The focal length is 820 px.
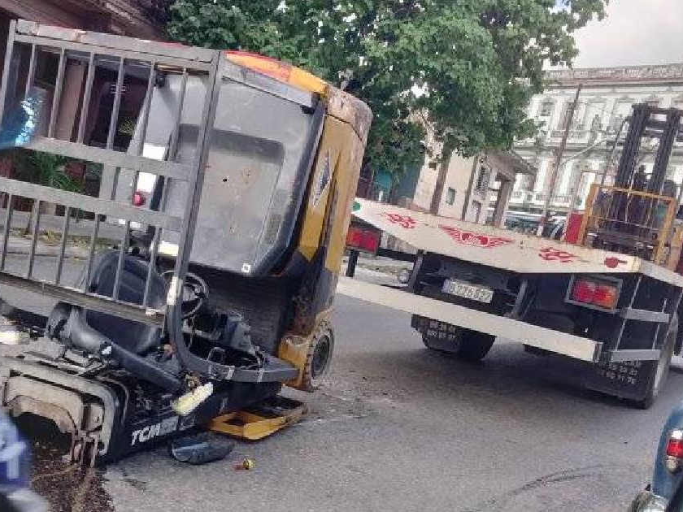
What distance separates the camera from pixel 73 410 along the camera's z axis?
373cm

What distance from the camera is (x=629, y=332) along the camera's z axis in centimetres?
787

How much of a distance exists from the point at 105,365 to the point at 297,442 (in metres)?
1.62

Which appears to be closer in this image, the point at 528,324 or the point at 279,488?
the point at 279,488

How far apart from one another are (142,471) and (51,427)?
0.56m

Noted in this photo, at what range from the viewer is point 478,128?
15765 millimetres

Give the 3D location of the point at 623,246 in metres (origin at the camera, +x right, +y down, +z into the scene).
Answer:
(3.18, -0.11, 9.54)

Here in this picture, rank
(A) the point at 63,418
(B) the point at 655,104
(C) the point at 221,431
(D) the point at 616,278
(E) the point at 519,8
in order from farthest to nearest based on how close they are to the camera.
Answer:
(E) the point at 519,8 → (B) the point at 655,104 → (D) the point at 616,278 → (C) the point at 221,431 → (A) the point at 63,418

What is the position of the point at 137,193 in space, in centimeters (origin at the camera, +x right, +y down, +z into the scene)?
(-131, -41, 524)

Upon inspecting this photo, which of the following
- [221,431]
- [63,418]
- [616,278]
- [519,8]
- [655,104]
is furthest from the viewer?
[519,8]

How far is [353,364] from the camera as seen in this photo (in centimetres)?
810

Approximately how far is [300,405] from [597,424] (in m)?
3.31

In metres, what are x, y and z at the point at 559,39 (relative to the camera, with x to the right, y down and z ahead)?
(4.09, -4.08, 15.79)

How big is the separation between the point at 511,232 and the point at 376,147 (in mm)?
8718

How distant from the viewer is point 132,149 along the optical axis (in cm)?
485

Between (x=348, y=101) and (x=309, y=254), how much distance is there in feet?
3.32

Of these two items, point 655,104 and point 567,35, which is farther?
point 567,35

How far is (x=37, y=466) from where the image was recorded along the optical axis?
3809 mm

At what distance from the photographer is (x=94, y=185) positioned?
425 inches

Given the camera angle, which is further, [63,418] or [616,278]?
[616,278]

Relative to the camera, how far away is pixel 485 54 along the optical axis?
13739mm

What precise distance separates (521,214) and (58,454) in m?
35.4

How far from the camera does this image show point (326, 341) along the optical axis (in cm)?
574
